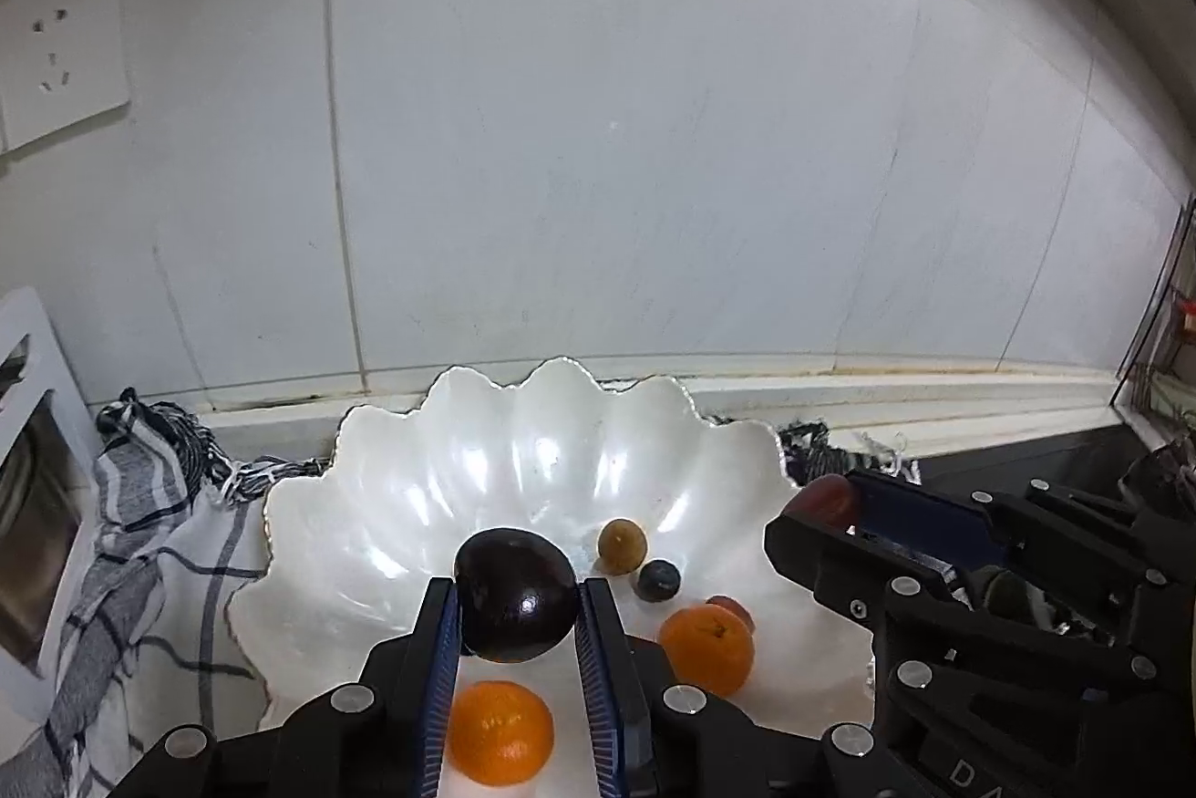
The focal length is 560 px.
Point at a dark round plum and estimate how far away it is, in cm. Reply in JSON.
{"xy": [515, 582], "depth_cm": 10.9}
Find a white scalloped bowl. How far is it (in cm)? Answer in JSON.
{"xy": [556, 454], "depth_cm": 32.4}
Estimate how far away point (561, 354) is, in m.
0.343
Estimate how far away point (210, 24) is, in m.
0.176
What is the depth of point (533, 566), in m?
0.112
